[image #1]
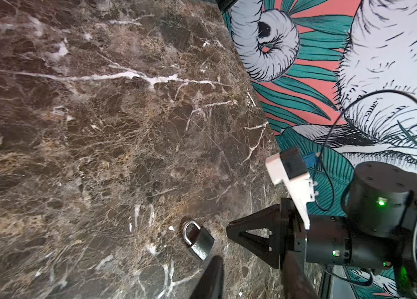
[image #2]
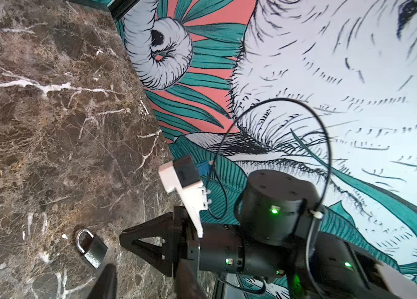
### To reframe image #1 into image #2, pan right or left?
right

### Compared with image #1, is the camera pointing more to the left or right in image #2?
right

